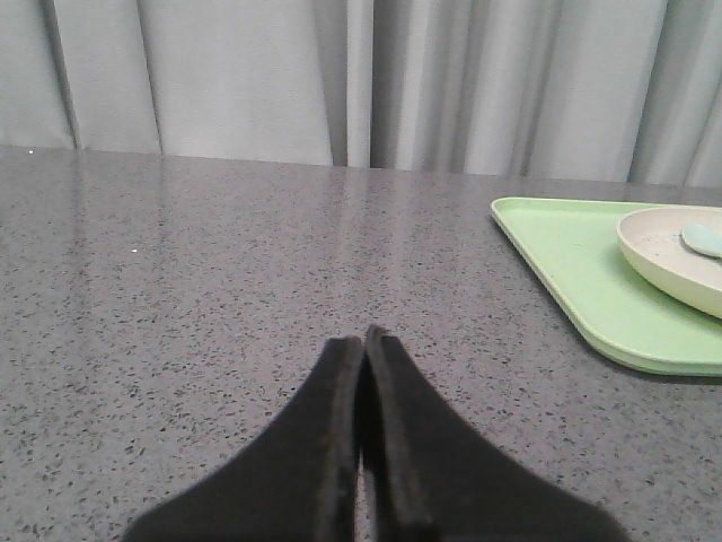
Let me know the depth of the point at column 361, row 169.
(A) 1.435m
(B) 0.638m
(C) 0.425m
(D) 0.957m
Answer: B
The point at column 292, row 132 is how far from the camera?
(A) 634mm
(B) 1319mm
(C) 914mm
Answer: A
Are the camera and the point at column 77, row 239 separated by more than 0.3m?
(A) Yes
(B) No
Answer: A
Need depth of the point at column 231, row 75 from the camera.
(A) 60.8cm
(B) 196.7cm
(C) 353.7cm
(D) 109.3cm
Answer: A
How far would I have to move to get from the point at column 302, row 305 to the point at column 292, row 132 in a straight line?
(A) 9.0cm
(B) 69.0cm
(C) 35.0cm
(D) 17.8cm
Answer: C
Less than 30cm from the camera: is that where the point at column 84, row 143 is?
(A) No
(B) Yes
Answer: A
